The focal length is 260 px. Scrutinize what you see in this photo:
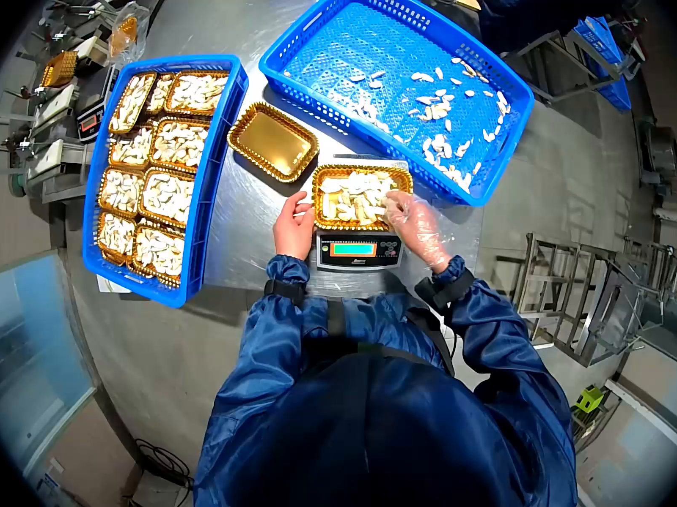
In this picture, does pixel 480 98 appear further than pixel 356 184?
Yes

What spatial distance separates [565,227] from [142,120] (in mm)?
2352

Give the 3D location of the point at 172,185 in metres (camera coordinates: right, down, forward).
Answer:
(-0.395, -0.161, 0.513)

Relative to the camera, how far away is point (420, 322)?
1.502ft

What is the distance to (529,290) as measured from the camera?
138.1 centimetres

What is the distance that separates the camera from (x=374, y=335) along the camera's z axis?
1.351ft

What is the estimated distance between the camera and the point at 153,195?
514 mm

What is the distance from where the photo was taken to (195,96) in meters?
0.476

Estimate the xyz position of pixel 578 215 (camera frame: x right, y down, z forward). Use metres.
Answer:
(1.800, -0.293, 1.316)

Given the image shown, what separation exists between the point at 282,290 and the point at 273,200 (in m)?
0.280

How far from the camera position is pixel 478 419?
0.177m

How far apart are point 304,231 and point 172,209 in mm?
353

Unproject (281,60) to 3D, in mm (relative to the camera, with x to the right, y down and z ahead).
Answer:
(-139, -449, 473)

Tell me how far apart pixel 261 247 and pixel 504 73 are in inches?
30.66

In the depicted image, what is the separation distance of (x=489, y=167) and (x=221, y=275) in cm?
72.1

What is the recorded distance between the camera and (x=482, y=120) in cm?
54.6

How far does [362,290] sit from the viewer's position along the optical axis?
0.636 m

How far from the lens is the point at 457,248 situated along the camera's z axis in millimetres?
621

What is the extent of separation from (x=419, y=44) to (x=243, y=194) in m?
0.612
